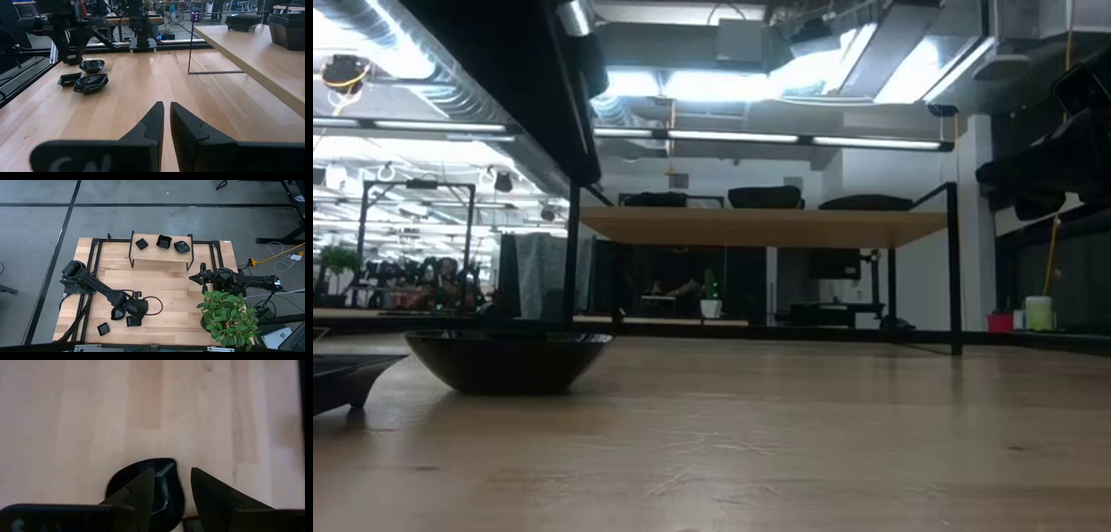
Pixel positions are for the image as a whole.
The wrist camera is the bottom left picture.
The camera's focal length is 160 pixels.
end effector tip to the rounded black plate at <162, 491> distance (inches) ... 2.7
